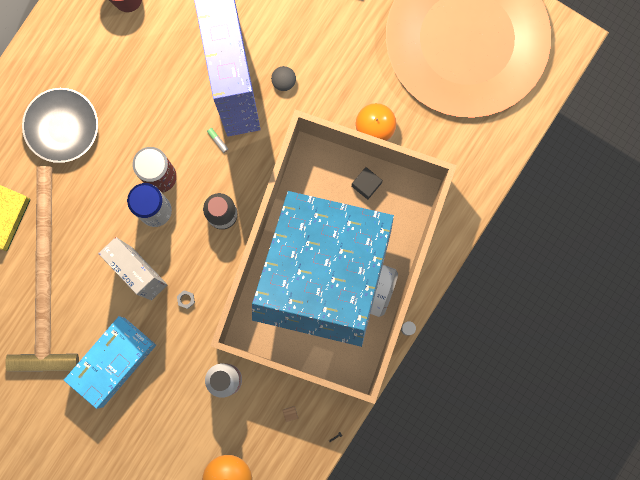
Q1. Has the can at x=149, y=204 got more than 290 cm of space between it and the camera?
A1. no

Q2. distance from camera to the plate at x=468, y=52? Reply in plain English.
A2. It's about 205 cm away.

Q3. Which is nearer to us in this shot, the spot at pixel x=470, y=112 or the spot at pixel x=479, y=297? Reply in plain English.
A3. The spot at pixel x=470, y=112 is closer to the camera.

